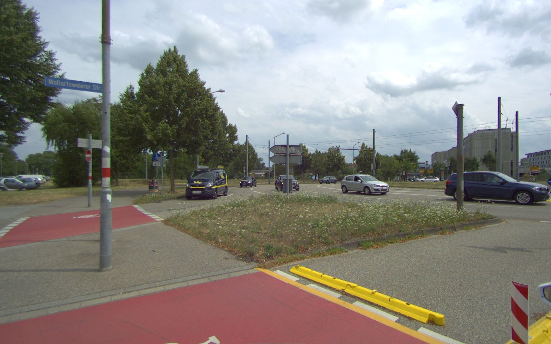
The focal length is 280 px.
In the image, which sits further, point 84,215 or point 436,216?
point 84,215

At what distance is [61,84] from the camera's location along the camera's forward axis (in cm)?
608

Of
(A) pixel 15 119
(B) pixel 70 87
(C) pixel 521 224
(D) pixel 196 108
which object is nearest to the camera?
(B) pixel 70 87

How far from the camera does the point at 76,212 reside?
11.2 metres

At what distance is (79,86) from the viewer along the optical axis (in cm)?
624

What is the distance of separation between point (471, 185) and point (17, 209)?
2184cm

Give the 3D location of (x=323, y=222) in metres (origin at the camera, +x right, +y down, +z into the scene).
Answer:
(1.17, 1.19, 7.22)

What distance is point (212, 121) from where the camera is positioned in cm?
2509

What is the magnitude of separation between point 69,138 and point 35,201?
22.2 metres

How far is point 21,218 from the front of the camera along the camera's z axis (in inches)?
384

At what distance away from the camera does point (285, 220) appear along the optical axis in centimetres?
797

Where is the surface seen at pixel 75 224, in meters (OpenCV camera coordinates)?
(-5.97, 1.44, 8.33)

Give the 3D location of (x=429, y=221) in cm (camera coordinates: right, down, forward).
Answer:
(400, 121, 746)

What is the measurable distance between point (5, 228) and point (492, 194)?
19.6 metres

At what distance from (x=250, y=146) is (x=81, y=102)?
120 feet

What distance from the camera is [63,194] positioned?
19182 mm

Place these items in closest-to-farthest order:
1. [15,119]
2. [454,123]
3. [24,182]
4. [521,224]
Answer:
[521,224] → [454,123] → [15,119] → [24,182]

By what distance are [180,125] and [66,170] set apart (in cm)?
2495

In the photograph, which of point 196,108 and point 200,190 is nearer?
point 200,190

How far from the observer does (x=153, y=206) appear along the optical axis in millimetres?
13402

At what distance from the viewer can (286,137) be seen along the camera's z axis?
15036 millimetres

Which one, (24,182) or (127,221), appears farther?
(24,182)

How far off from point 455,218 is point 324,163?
66.7 metres
